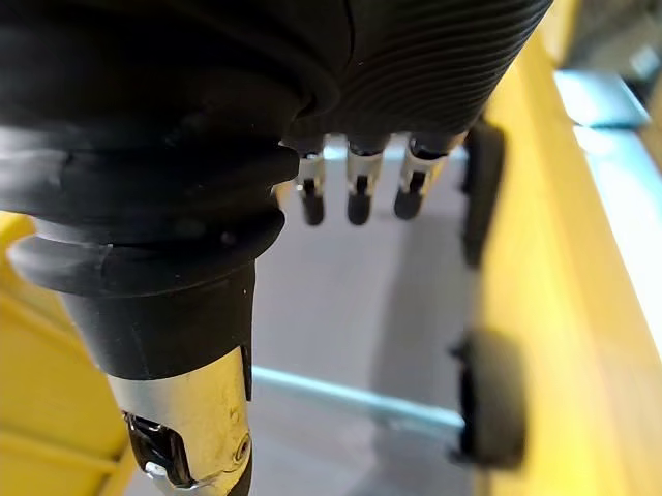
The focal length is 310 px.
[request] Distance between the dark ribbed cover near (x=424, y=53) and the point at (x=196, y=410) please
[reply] about 10.3 cm
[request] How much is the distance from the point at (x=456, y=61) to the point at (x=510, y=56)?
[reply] about 2.1 cm
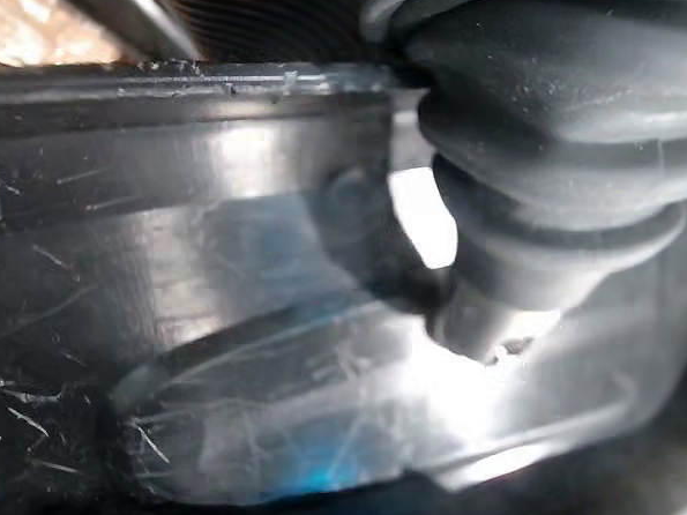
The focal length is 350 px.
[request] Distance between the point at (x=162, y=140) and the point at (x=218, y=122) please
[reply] about 1.2 cm
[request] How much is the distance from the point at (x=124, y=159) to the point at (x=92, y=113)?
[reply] about 1.2 cm
